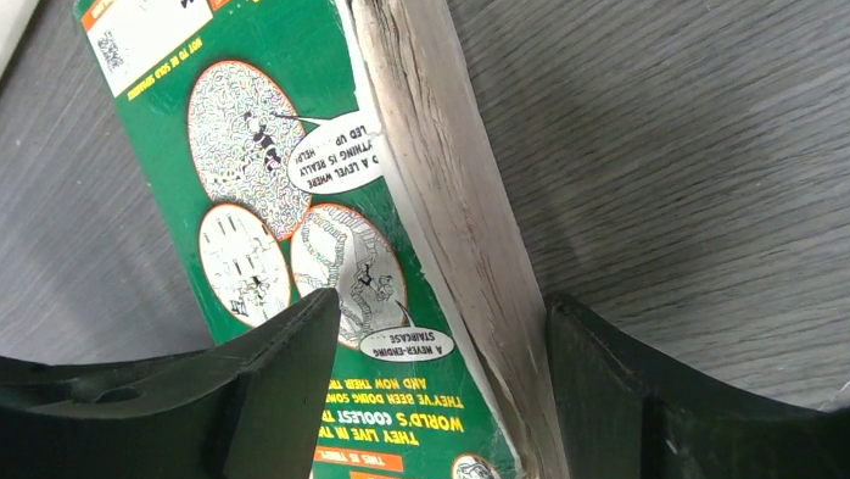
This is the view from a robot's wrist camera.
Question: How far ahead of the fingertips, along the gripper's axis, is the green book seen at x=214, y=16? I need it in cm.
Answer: 6.1cm

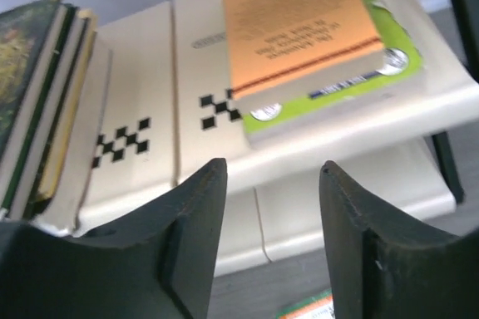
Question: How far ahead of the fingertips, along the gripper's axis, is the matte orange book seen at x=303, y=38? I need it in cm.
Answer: 12.6cm

